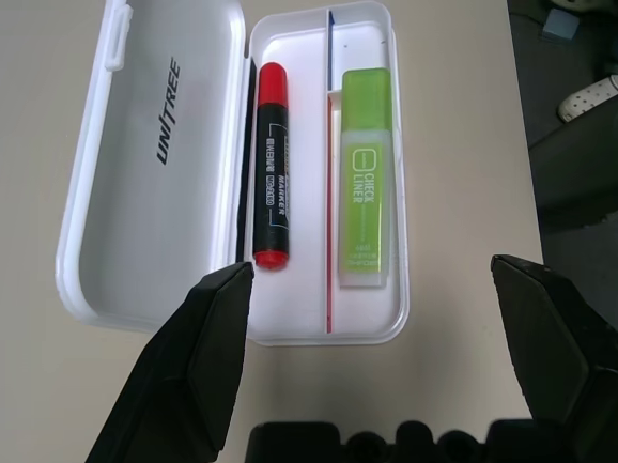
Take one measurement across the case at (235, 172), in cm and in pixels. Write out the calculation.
Physical span ≈ 14.6 cm
Edge pixels: (73, 172), (403, 172)
Span in pixels = 403 - 73 = 330 px
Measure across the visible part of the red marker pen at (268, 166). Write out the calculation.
Physical span ≈ 1.7 cm
Edge pixels: (256, 166), (288, 166)
Span in pixels = 288 - 256 = 32 px
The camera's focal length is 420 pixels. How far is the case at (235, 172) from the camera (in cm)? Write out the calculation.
Distance from the camera = focal length · physical span / span in pixels = 420 · 14.6 / 330 = 18.6 cm
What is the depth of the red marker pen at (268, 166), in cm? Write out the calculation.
Distance from the camera = focal length · physical span / span in pixels = 420 · 1.7 / 32 = 22.3 cm
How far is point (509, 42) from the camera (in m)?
0.241
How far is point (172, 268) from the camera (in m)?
0.181
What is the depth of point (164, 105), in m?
0.188
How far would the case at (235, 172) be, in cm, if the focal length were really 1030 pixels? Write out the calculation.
Distance from the camera = focal length · physical span / span in pixels = 1030 · 14.6 / 330 = 45.6 cm
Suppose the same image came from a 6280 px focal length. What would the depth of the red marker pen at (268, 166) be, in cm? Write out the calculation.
Distance from the camera = focal length · physical span / span in pixels = 6280 · 1.7 / 32 = 333.6 cm
